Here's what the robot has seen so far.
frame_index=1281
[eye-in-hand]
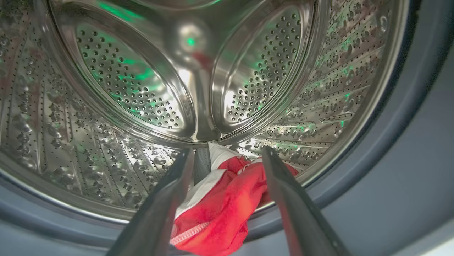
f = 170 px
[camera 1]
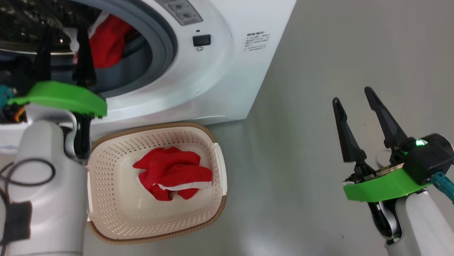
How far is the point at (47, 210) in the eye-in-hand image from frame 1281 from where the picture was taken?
5.2 inches.
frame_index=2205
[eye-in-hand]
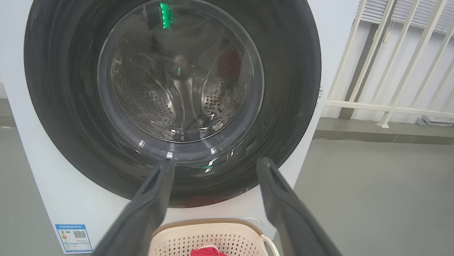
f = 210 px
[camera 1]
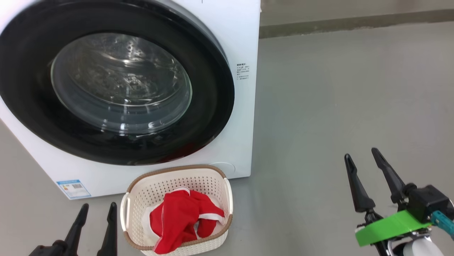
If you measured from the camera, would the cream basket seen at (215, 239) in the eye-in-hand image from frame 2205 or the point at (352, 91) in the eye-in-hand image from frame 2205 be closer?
The cream basket seen at (215, 239) in the eye-in-hand image from frame 2205.
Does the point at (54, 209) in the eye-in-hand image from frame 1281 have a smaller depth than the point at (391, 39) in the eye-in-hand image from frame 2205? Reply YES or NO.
YES.
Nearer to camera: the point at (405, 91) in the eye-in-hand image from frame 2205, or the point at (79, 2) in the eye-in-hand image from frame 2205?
The point at (79, 2) in the eye-in-hand image from frame 2205.
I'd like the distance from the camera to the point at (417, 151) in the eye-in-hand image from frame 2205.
65.5 inches.
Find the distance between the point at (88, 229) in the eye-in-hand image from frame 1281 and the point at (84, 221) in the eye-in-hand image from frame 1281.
0.3 inches.
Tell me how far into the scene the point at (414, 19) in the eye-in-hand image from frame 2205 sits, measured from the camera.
52.7 inches.
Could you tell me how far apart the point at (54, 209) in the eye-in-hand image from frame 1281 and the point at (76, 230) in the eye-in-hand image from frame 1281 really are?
1.0 inches.
